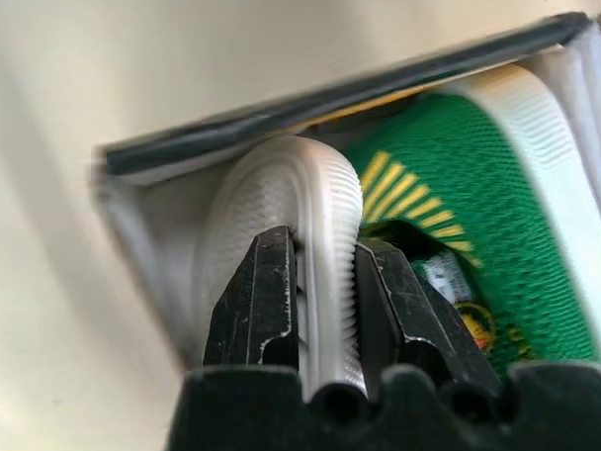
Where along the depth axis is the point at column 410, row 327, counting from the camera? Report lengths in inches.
2.6 in.

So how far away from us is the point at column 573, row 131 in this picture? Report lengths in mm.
106 mm.

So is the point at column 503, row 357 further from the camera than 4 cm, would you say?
Yes.

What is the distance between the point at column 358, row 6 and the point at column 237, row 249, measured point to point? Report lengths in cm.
11.2 cm.

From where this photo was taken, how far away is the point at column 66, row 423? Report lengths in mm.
116 mm.

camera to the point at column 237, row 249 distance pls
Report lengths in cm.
11.1 cm.

